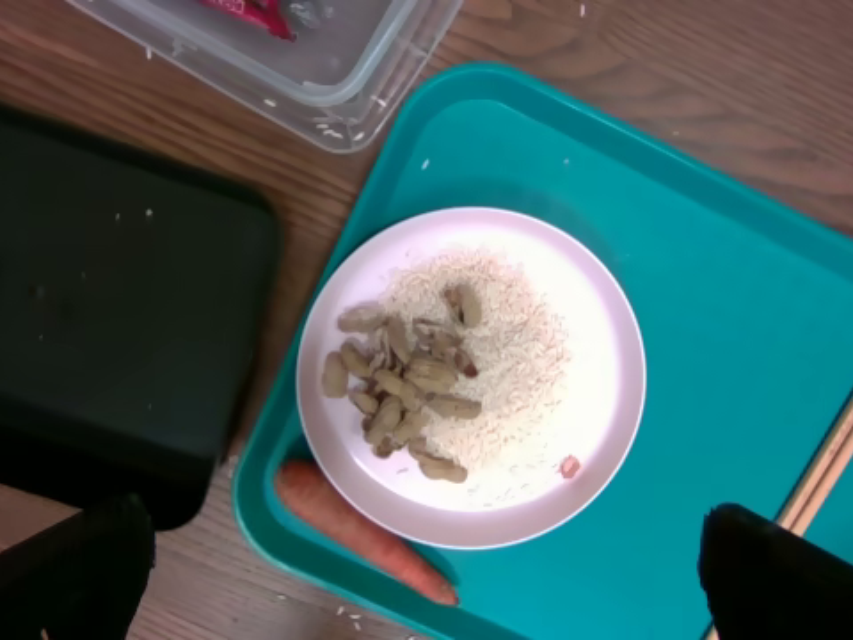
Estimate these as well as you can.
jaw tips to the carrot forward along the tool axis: 16.2 centimeters
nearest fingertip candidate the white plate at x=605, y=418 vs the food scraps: The food scraps
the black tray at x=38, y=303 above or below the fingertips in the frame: Above
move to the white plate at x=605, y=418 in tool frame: 9.9 centimeters right; 11.8 centimeters down; 19.5 centimeters forward
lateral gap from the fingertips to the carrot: 3.4 centimeters left
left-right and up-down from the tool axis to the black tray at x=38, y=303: 21.8 centimeters left; 6.0 centimeters down
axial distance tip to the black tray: 22.2 centimeters
